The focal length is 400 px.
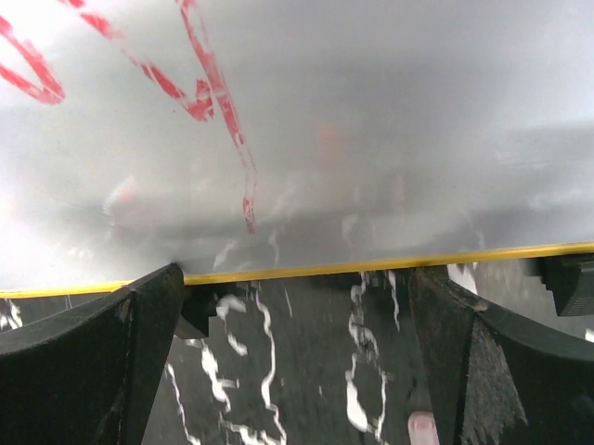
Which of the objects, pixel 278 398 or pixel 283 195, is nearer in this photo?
pixel 283 195

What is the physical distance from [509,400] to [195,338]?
0.519 feet

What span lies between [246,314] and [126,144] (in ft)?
0.33

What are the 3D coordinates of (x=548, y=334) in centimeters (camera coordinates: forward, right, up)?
(8.0, 5.2, -2.3)

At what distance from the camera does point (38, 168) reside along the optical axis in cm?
12.6

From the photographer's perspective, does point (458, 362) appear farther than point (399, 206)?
No

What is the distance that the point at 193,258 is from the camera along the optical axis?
0.496ft

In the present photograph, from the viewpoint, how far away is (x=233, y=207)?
0.13 metres

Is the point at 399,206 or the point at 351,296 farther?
the point at 351,296

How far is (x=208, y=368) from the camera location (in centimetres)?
20.3

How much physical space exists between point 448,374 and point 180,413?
162 millimetres

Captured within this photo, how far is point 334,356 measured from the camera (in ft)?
0.60

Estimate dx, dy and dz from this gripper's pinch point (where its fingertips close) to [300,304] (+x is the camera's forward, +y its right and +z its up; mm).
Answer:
(33, 3, -18)

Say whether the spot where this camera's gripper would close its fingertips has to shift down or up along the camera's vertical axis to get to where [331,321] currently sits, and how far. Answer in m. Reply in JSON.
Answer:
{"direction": "down", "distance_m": 0.025}

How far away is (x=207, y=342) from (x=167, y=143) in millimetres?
117

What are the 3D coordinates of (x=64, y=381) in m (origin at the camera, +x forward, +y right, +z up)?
(0.080, -0.046, -0.031)

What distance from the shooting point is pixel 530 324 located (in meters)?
0.09

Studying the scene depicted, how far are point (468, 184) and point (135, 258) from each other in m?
0.12

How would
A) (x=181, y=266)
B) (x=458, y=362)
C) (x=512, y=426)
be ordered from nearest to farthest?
1. (x=512, y=426)
2. (x=458, y=362)
3. (x=181, y=266)

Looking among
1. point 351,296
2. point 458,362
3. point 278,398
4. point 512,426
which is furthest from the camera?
point 278,398

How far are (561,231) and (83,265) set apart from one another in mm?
174

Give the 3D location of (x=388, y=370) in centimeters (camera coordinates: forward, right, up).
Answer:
(17.9, 4.1, -6.7)

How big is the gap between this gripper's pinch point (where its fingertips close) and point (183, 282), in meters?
0.04

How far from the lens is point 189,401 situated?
0.694 feet

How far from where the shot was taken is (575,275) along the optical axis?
13.2cm

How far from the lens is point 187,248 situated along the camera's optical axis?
0.484ft

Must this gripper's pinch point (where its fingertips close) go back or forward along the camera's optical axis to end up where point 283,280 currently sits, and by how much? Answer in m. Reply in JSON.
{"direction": "forward", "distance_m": 0.032}
